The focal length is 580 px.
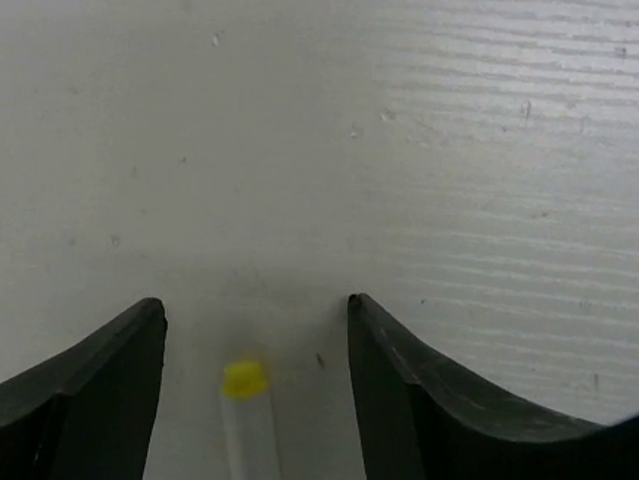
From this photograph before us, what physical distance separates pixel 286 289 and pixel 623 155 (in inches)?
3.53

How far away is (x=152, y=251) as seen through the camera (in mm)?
160

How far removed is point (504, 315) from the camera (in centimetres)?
15.0

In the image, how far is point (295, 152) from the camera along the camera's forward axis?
0.154m

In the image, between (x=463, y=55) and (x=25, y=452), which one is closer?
(x=25, y=452)

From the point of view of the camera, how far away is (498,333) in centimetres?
15.1

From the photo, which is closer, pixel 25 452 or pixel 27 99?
pixel 25 452

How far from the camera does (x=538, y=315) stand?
5.88 inches

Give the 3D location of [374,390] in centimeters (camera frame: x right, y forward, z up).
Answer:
(1.0, 11.4, -2.9)

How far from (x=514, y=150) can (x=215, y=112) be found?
0.078 meters

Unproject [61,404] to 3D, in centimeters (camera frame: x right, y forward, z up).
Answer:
(-3.7, 8.0, -2.3)

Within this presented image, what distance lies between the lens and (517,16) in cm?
14.7

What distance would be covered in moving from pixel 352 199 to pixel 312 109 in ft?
0.085

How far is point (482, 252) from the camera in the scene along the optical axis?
15.0cm

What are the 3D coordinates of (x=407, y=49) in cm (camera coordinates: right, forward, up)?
(2.2, 15.0, 4.9)

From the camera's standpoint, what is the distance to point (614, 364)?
0.485 feet

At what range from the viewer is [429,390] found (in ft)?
0.288

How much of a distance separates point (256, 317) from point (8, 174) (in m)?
0.085

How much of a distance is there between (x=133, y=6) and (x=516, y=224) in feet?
0.387

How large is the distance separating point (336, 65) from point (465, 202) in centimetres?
4.9

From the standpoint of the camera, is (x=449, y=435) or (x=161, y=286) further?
(x=161, y=286)
